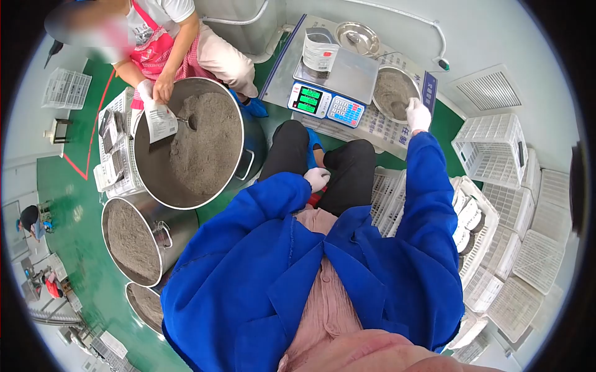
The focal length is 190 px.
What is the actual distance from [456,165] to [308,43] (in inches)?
61.08

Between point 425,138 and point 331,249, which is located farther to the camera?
point 425,138

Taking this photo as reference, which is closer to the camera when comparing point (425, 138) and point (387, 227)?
point (425, 138)

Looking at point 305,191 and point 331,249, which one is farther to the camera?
point 305,191

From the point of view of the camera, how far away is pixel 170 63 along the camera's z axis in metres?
0.45

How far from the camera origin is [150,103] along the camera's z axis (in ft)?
1.49

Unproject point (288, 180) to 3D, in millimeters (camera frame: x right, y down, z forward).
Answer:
(-14, -23, 525)

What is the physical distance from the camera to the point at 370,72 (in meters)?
0.59

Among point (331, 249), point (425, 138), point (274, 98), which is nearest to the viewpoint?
point (331, 249)

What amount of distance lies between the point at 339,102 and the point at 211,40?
580 mm

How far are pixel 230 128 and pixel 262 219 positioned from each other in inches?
23.23

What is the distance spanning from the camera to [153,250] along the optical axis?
0.69 meters

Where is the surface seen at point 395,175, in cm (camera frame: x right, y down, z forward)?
(51.3, -6.9, 87.0)

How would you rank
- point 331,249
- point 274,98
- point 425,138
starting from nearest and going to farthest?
1. point 331,249
2. point 425,138
3. point 274,98

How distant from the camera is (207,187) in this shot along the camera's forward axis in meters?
0.92

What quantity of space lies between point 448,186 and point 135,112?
120.0cm

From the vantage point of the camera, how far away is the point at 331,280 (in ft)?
0.80

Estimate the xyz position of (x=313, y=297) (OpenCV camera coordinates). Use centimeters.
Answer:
(2.5, 13.7, 21.3)

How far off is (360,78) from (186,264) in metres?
0.76

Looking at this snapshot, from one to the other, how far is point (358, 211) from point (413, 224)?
230mm

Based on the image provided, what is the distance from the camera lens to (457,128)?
1.07 m

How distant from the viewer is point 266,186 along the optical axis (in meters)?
0.48

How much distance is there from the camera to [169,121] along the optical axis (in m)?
0.55
